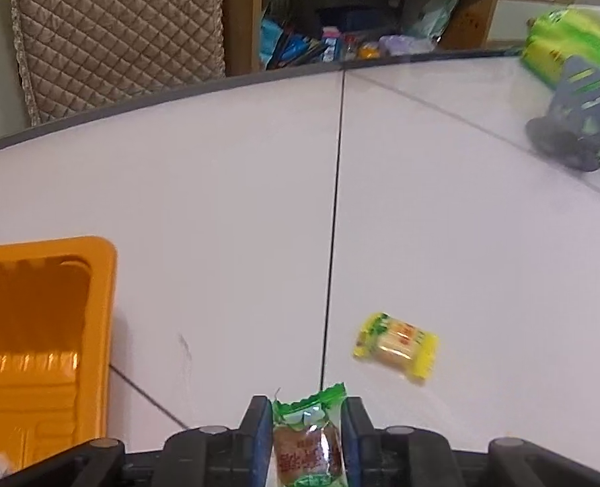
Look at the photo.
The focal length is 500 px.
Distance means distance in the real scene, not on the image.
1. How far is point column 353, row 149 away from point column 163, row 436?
27.7 centimetres
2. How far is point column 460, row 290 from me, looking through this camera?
32.1 centimetres
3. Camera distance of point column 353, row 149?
41.7 centimetres
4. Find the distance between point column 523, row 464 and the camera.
8.0 centimetres
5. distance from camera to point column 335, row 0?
126.0 centimetres
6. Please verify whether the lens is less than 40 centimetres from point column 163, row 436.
Yep
